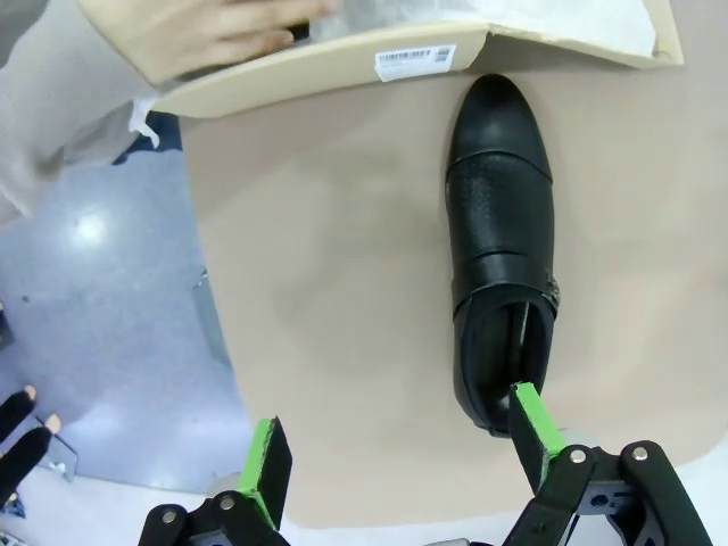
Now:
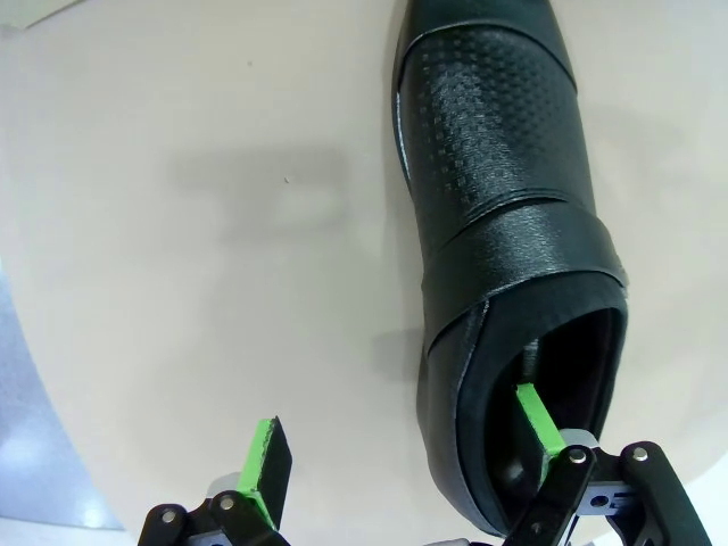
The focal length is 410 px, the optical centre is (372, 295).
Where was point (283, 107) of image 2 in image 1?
[387, 190]
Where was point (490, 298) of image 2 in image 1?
[474, 293]
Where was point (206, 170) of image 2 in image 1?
[345, 222]
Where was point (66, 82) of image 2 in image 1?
[256, 162]
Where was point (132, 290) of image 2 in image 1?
[297, 284]
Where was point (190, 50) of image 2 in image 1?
[334, 154]
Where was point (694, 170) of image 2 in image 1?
[656, 216]
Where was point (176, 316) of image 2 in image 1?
[323, 300]
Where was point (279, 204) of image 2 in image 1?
[384, 242]
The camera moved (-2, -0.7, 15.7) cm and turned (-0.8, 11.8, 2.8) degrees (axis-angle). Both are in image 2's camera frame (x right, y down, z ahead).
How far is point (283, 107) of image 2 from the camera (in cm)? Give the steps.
Match in image 1: (387, 190)
Lens distortion: too large to triangulate
Depth by eye ≈ 16.2 cm
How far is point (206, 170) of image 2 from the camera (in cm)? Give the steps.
Match in image 1: (345, 222)
Lens distortion: too large to triangulate
Depth by eye ≈ 16.6 cm
